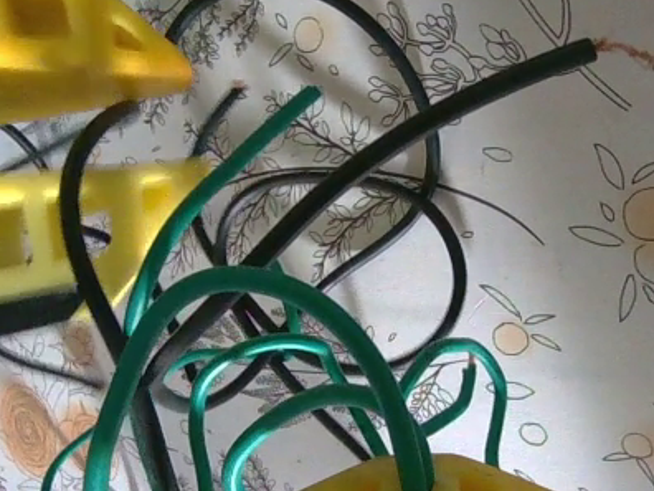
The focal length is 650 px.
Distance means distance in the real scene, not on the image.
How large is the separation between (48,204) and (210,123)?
3.21 inches

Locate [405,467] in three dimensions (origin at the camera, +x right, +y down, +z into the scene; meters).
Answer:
(0.009, 0.026, 0.074)

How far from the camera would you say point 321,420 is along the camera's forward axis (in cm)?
17.7

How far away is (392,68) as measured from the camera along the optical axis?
151 millimetres

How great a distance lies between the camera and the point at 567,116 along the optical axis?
0.128m

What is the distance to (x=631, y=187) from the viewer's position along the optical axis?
4.82 inches

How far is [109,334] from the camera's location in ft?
0.351

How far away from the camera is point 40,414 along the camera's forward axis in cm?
26.5

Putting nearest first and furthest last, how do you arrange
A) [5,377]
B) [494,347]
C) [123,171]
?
[123,171] < [494,347] < [5,377]

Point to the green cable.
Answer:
[236,280]

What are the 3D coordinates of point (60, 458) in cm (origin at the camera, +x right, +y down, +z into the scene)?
(-9.6, 7.7, 24.6)

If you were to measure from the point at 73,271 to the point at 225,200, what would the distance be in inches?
3.27

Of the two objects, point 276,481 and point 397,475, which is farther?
point 276,481

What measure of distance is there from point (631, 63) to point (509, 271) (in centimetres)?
5.0

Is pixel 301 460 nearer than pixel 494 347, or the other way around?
pixel 494 347

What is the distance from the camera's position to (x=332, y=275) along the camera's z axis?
0.168 metres

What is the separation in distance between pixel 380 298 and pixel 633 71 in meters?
0.079

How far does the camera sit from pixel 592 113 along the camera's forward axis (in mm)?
125
